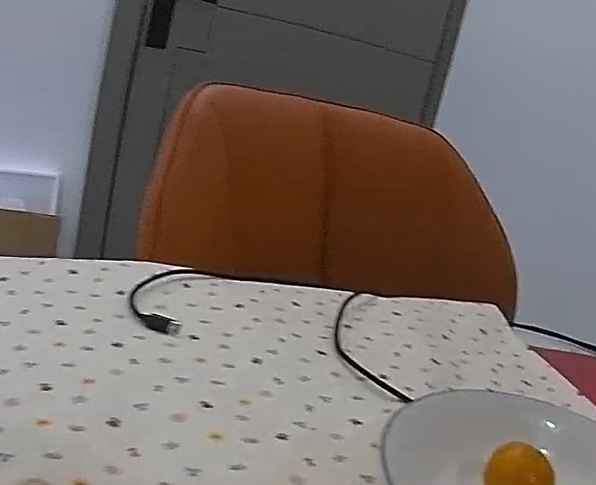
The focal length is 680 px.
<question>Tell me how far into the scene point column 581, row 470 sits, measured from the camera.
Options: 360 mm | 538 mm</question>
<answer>360 mm</answer>
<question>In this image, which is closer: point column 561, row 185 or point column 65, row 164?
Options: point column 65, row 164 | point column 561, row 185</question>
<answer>point column 561, row 185</answer>
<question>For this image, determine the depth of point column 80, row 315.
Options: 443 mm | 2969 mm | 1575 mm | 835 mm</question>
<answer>443 mm</answer>
